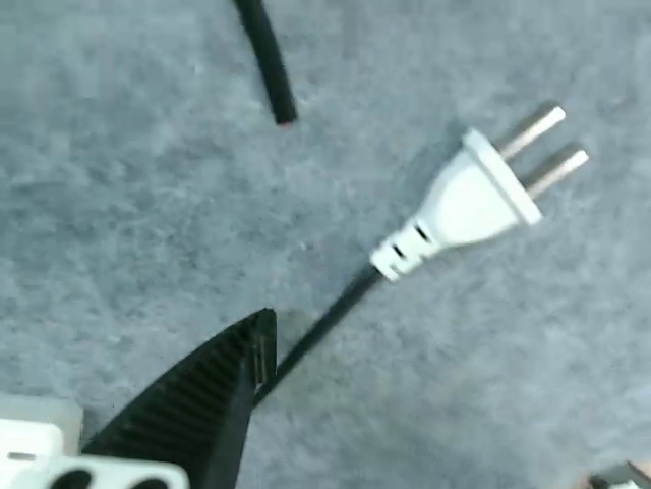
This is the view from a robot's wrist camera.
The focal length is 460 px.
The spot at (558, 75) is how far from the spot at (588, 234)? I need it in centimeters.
4.6 centimeters
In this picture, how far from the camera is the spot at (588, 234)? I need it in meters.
0.125 meters
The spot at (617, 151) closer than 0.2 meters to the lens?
yes
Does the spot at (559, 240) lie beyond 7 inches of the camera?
no
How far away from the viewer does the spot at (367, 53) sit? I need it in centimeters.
10.0 centimeters
